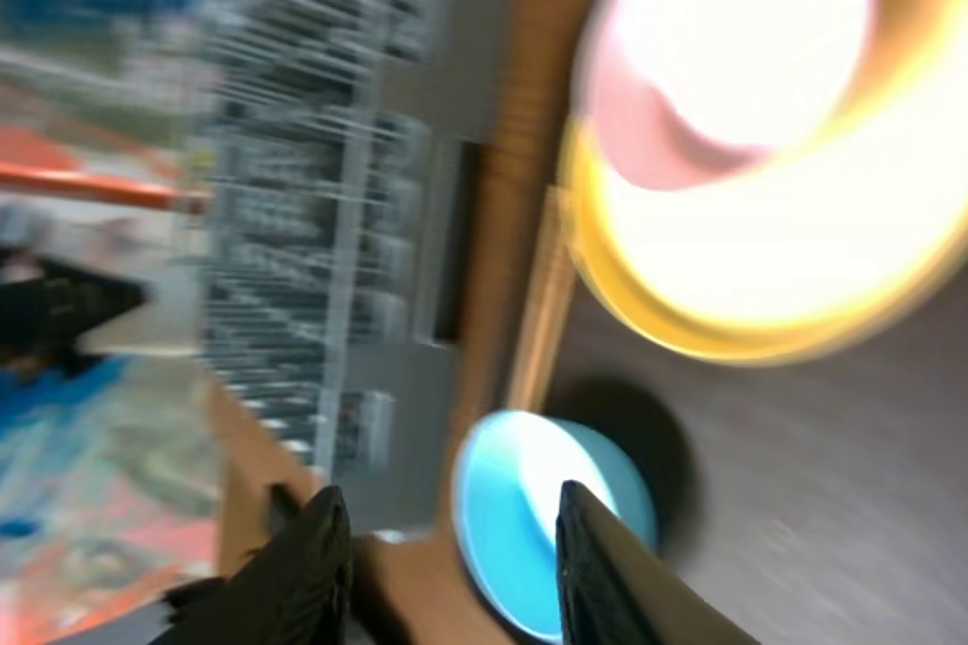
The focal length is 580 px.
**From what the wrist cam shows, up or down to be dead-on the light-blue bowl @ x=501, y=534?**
down

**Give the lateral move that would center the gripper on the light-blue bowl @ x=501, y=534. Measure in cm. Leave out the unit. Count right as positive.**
3.6

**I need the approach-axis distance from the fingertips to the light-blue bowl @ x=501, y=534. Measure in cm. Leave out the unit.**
20.2

